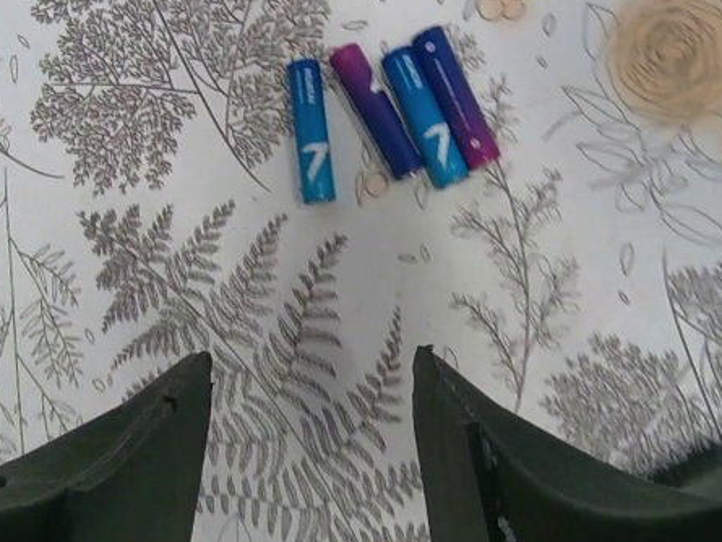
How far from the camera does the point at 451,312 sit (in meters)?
0.196

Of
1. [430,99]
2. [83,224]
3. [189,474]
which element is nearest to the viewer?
[189,474]

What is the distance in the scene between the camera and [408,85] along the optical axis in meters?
0.187

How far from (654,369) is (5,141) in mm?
221

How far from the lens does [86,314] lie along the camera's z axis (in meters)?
0.208

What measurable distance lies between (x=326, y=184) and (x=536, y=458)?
12.1 cm

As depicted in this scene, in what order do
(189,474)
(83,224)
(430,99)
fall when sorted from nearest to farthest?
1. (189,474)
2. (430,99)
3. (83,224)

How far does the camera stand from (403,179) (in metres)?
0.197

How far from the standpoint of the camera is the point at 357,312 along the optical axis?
0.199 m

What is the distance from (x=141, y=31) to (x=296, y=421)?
0.136 meters

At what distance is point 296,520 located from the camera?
20.1cm

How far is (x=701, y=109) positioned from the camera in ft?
0.618

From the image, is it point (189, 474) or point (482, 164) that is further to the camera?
point (482, 164)

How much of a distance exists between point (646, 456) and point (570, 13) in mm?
132

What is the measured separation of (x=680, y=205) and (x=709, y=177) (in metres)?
0.011

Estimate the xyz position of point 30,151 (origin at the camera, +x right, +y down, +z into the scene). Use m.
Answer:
(-0.113, -0.041, 0.210)

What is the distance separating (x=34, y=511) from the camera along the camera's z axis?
5.6 centimetres

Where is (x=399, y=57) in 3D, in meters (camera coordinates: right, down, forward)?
(0.011, -0.062, 0.187)

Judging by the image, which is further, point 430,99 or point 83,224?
point 83,224

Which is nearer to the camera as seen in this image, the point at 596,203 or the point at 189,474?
the point at 189,474

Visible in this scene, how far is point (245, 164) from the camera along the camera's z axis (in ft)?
0.663

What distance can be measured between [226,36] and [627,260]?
141 mm

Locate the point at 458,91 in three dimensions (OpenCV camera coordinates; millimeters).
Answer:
(28, -51, 186)
